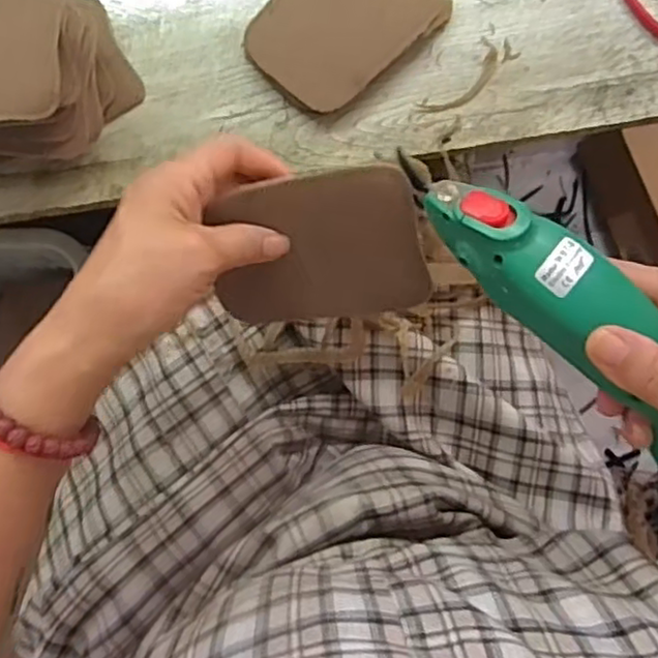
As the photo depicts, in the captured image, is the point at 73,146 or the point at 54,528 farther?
the point at 54,528

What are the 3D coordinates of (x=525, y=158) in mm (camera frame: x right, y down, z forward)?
(286, -254, 981)

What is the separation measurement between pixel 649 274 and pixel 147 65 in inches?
13.34

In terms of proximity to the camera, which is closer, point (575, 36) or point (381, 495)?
point (381, 495)

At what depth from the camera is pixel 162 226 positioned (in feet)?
0.995

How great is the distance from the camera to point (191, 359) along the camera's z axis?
18.59 inches

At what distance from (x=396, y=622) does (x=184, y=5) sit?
0.393 meters

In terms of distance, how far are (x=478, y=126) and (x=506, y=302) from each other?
0.184 metres

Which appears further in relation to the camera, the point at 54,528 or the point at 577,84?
the point at 54,528

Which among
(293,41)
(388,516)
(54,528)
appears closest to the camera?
(388,516)

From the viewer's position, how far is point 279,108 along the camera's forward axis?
1.464 feet

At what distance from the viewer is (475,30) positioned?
445 millimetres

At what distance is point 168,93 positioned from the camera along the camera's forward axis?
451mm

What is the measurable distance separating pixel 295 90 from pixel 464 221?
0.192 meters

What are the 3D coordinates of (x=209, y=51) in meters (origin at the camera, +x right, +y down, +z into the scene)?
(-0.080, -0.189, 0.451)

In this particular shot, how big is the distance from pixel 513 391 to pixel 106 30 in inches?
14.60

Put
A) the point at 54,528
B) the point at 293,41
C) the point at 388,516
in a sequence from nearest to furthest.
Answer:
the point at 388,516, the point at 293,41, the point at 54,528

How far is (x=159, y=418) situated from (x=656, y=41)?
417 millimetres

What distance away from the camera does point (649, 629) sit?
0.911ft

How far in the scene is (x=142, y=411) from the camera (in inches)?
18.75

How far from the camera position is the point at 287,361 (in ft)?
1.592

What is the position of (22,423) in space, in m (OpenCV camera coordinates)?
(-0.128, 0.036, 0.307)

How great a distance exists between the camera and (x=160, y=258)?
0.984 ft
